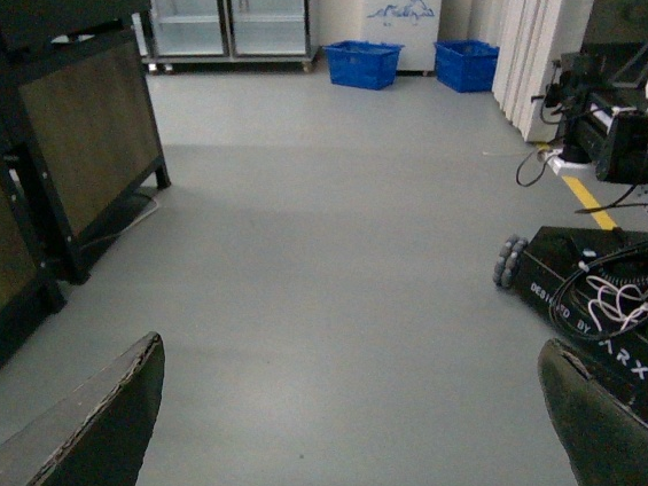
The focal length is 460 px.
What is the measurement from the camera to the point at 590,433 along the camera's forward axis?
0.272ft

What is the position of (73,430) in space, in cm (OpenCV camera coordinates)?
(-3.8, 2.9, 6.8)

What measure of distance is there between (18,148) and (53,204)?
154 millimetres

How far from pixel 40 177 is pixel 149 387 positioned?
1.218 m

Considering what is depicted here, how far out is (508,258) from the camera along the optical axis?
1.147 meters

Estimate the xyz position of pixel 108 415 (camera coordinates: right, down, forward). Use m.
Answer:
(-0.036, 0.029, 0.074)

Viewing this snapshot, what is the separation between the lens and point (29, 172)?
1.082 metres

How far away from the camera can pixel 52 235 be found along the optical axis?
117.0 centimetres

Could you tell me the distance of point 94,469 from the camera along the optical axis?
0.235 feet

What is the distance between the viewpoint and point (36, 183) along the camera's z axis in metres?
1.096

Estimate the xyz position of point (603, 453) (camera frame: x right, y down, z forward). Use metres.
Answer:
(0.049, 0.037, 0.080)

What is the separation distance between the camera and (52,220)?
1.149 meters

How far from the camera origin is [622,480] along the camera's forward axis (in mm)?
76

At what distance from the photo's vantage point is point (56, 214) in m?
1.152
